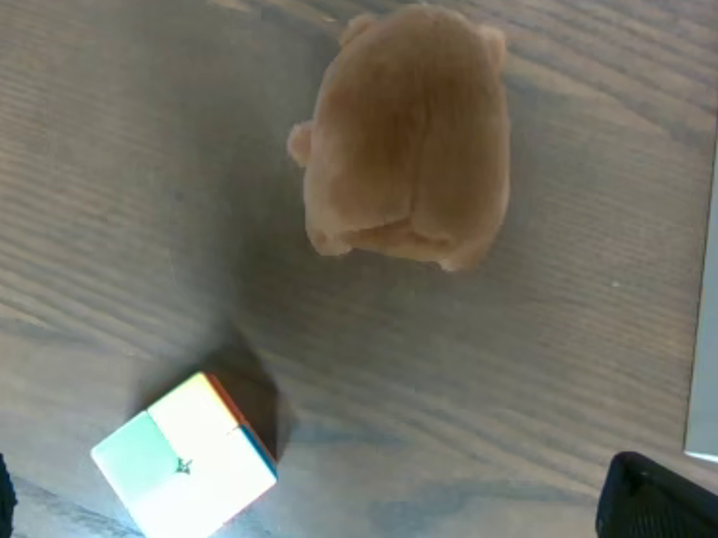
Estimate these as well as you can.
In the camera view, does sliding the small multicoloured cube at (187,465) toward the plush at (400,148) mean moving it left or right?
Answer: Right
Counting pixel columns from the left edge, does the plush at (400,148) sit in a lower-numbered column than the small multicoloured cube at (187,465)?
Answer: No
